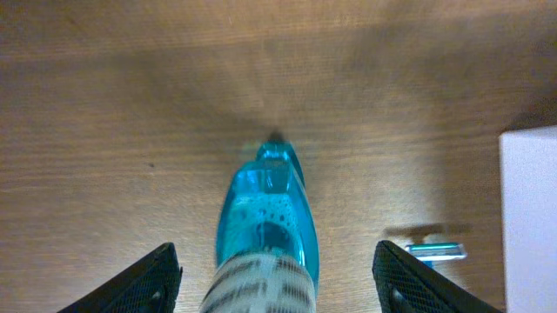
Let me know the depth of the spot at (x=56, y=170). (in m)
0.237 m.
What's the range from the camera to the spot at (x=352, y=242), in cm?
23.5 cm.
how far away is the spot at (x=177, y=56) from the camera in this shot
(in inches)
8.7 in.
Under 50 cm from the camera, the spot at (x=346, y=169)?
Yes.
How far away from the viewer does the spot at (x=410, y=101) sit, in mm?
218 mm.
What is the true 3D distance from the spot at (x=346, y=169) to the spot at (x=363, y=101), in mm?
56 mm.
